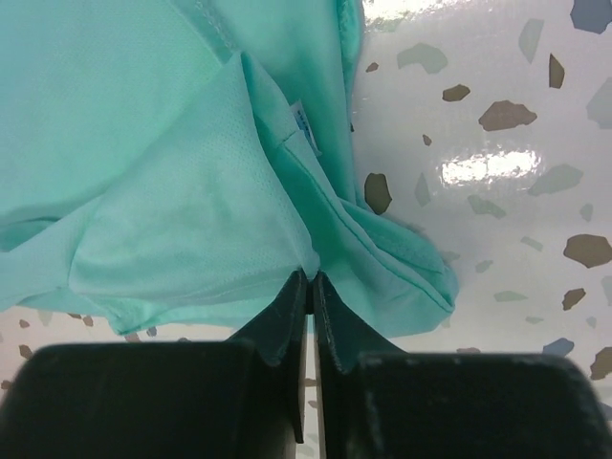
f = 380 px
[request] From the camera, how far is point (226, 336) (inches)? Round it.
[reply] Point (226, 336) sits about 9in away.
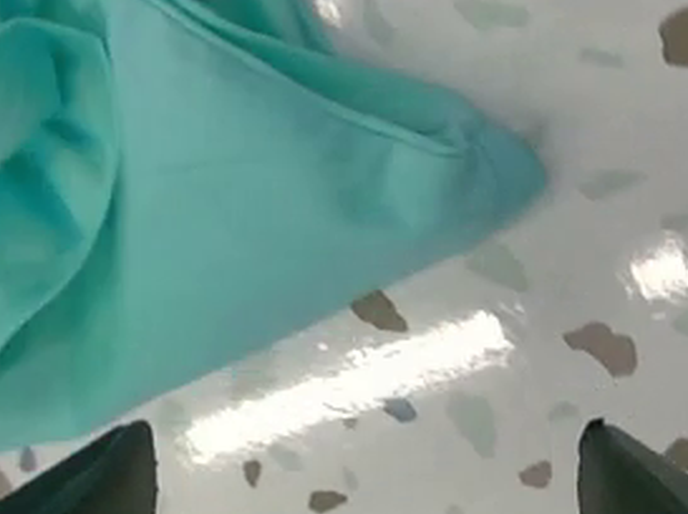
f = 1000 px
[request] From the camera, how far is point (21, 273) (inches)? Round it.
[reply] Point (21, 273) sits about 10in away.
